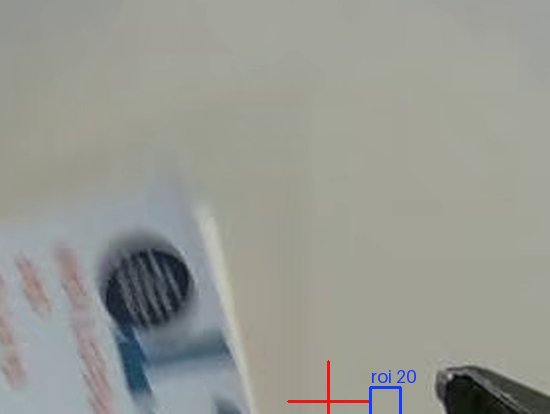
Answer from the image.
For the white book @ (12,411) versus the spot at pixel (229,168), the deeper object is the spot at pixel (229,168).
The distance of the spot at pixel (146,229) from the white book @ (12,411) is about 0.085 m.
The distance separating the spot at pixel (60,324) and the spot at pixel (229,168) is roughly 0.111 m.
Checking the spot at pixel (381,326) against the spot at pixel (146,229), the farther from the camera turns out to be the spot at pixel (381,326).
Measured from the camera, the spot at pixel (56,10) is 0.408 m away.
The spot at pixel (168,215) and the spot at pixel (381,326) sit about 0.100 m from each other.
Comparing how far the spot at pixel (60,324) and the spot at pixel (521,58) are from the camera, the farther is the spot at pixel (521,58).
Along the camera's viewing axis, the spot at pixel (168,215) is 0.276 m out.
